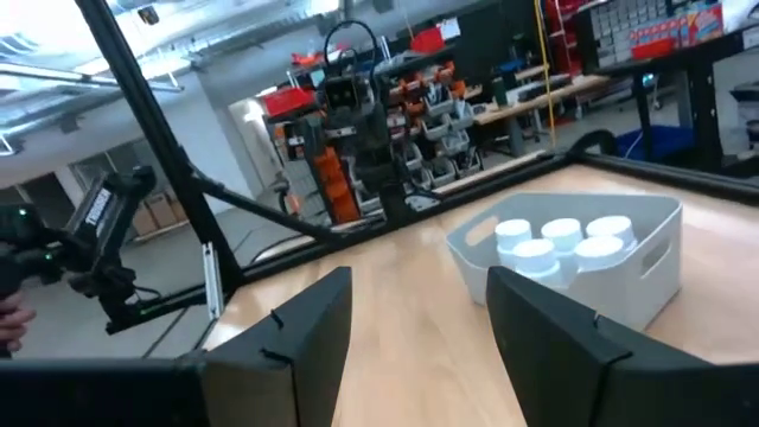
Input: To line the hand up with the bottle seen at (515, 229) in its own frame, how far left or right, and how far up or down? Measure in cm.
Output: right: 13.3 and down: 10.2
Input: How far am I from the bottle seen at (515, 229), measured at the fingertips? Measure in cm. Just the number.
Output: 32.9
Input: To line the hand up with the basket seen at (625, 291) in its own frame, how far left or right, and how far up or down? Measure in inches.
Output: right: 7.0 and down: 4.0
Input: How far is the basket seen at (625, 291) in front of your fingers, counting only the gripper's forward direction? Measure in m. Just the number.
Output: 0.160
